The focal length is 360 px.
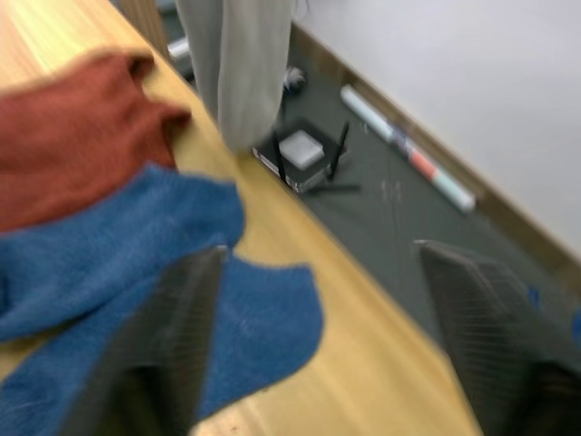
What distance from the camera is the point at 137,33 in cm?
38.0

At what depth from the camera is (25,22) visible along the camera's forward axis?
380mm

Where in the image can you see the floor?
(363, 218)

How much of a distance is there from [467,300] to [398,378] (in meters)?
0.152

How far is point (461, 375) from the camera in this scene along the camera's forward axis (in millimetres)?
77

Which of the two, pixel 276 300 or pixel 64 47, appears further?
pixel 64 47

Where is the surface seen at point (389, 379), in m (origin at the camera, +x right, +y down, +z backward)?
(0.056, 0.094, -0.202)

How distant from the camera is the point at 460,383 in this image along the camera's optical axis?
0.078 m

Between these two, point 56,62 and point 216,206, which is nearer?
point 216,206

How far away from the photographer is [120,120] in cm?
29.1

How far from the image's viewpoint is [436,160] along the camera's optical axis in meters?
1.083

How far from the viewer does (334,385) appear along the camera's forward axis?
7.83 inches

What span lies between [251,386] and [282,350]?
0.026 meters

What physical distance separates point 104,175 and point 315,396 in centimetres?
21.2

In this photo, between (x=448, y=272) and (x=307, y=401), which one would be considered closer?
(x=448, y=272)

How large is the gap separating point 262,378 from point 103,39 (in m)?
0.371

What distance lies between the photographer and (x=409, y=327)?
0.725 ft

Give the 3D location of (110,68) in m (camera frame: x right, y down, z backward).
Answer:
(-0.163, -0.133, -0.317)
